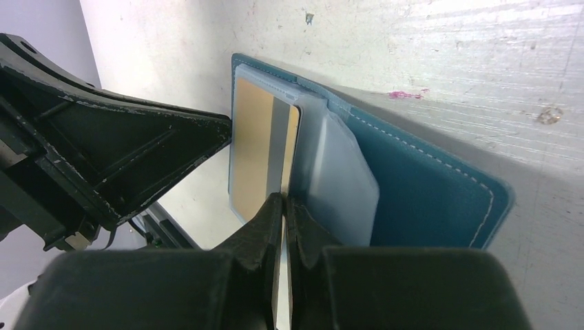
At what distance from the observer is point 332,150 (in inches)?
4.92

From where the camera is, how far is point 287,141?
135 millimetres

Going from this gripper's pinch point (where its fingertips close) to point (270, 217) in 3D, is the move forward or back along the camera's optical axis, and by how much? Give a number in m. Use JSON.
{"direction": "back", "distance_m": 0.041}

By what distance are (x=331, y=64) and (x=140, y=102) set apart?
105 millimetres

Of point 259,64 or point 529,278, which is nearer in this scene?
point 529,278

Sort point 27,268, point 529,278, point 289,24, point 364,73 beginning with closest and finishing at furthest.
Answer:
point 529,278 < point 364,73 < point 289,24 < point 27,268

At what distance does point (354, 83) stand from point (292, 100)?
0.088 ft

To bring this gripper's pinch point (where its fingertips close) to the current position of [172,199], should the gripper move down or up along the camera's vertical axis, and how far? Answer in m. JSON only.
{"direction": "down", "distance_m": 0.026}

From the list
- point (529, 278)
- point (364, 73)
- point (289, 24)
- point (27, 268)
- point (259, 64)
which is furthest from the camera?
point (27, 268)

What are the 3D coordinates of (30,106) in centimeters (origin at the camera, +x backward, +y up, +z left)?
(-13.0, 2.5, 11.4)

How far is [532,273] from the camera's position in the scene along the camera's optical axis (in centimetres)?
9.0

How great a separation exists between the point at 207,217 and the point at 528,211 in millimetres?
259

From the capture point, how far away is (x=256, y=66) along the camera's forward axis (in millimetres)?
166

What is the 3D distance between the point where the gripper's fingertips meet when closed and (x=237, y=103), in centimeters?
6.0

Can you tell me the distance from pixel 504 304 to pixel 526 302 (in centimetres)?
8.7

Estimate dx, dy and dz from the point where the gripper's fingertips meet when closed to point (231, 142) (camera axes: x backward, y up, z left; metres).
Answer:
(-0.031, 0.031, 0.032)

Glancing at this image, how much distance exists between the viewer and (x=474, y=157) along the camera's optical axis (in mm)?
94

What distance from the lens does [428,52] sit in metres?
0.10

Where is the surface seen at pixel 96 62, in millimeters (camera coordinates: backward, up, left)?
(-516, 179, 338)

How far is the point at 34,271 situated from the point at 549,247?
0.78m

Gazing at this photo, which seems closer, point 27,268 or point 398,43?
point 398,43

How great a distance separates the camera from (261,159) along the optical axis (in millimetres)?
156

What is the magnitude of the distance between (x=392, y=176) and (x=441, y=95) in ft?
0.11

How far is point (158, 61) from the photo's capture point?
0.28 meters

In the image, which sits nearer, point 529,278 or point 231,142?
point 529,278

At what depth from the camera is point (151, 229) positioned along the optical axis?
46.9 centimetres

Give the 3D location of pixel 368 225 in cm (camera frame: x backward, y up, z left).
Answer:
(-11.6, -2.4, -3.1)
